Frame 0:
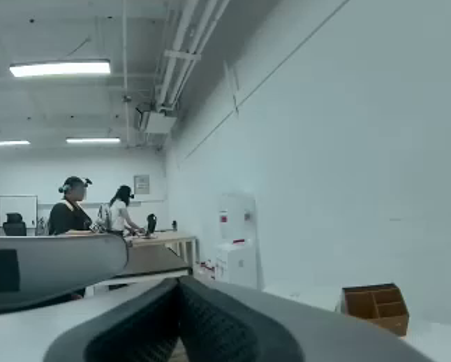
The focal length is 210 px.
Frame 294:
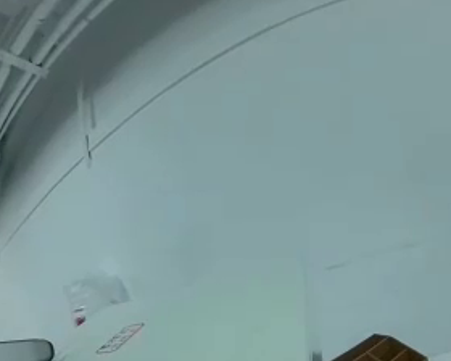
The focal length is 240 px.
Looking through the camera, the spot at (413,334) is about 0.58 m away.
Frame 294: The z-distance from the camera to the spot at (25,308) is 2.03 m.
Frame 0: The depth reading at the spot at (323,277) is 1.19 m.
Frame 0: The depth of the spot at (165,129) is 4.02 m.
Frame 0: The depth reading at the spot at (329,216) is 1.17 m.
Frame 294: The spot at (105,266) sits 1.37 m from the camera.
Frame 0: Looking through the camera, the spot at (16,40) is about 1.64 m away.
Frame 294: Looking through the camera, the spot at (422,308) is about 0.59 m away.
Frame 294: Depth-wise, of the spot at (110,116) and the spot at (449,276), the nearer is the spot at (449,276).
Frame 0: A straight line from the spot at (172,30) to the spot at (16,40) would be 2.31 m long.
